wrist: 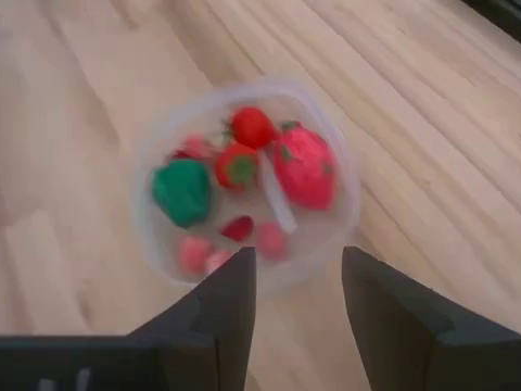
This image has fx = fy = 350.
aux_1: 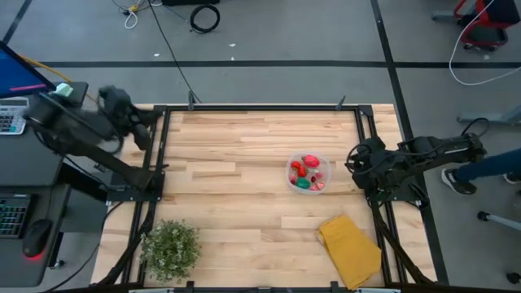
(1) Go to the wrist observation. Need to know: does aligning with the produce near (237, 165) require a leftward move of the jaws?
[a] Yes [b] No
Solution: [a]
